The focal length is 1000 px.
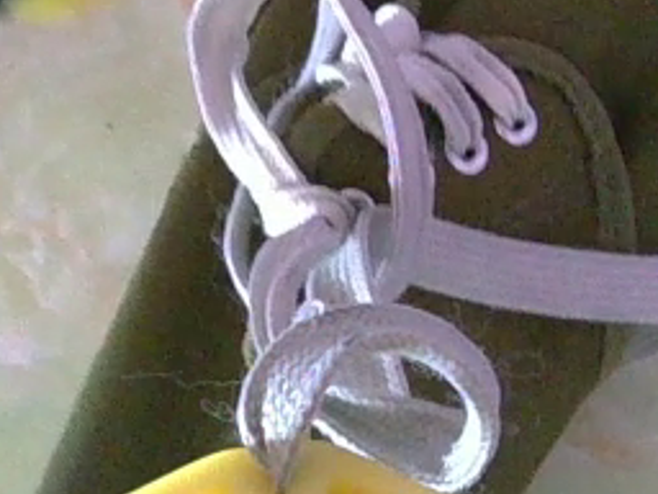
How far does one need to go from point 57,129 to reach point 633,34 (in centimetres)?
14.3

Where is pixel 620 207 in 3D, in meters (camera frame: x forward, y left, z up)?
(0.174, -0.049, 0.007)

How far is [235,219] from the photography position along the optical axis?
0.602 feet

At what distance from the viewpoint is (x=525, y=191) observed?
0.170 meters

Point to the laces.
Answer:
[320, 245]

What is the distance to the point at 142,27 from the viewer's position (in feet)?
0.826

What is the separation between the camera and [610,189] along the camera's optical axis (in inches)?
6.87

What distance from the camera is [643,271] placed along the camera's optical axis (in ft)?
0.563

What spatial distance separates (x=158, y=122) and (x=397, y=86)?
110 mm

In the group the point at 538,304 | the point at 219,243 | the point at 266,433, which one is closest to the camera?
the point at 266,433

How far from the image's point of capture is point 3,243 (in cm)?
24.7

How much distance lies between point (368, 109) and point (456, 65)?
2.1cm

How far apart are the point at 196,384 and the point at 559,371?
0.215 feet

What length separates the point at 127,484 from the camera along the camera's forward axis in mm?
189

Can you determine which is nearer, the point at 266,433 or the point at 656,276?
the point at 266,433

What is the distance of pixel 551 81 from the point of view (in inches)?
6.90

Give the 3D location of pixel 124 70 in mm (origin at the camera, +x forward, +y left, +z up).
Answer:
(250, 52, 45)
